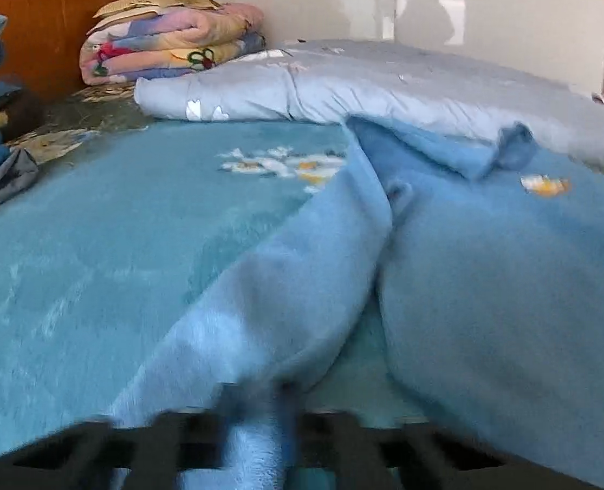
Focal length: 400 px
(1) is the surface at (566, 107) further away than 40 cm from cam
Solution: Yep
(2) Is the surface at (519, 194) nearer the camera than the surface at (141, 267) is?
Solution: Nope
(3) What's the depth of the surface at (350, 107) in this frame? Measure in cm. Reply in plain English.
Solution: In camera coordinates, the surface at (350, 107) has a depth of 53.6 cm.
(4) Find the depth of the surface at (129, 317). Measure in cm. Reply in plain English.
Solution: The z-distance from the camera to the surface at (129, 317) is 21.2 cm.
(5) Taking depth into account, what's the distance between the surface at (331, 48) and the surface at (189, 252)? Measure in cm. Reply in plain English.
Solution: A string stretched from the surface at (331, 48) to the surface at (189, 252) would measure 116.2 cm.
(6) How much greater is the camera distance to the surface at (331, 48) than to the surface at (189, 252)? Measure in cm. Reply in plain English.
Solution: The surface at (331, 48) is more remote from the camera than the surface at (189, 252) by 94.5 cm.
